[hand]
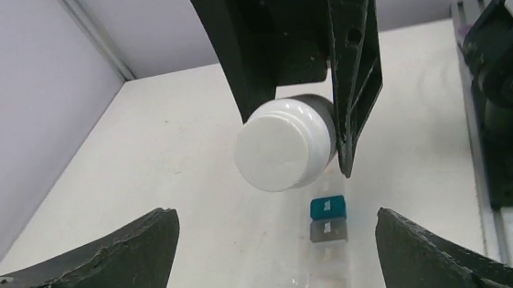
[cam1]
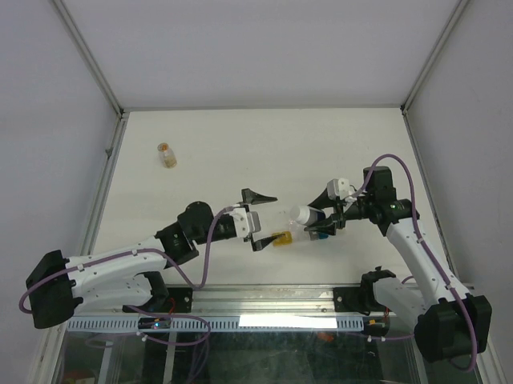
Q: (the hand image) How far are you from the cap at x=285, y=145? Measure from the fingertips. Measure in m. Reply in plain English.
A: Measured at the fingertips, my distance to the cap at x=285, y=145 is 0.04 m.
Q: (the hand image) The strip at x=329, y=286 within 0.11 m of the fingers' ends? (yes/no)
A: no
